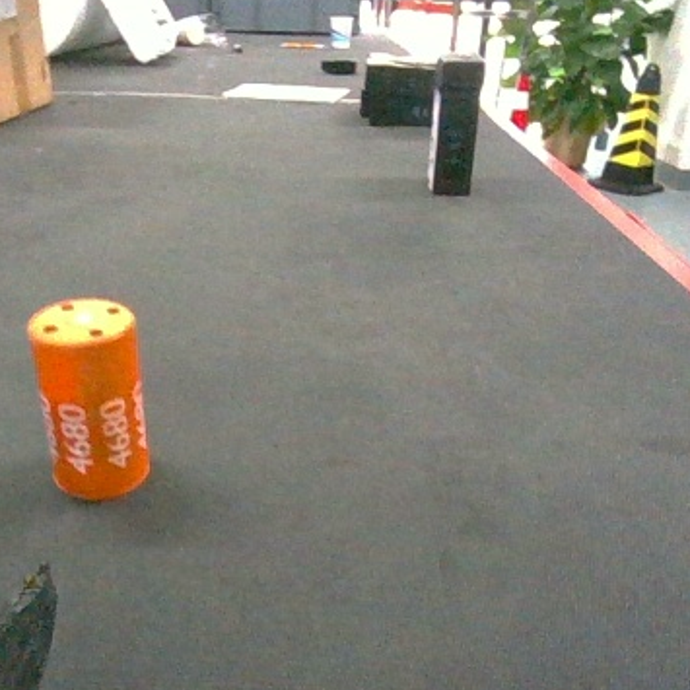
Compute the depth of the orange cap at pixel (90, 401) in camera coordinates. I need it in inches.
13.0 in
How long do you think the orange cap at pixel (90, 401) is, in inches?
3.6 in
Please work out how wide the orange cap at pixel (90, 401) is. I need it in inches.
1.7 in
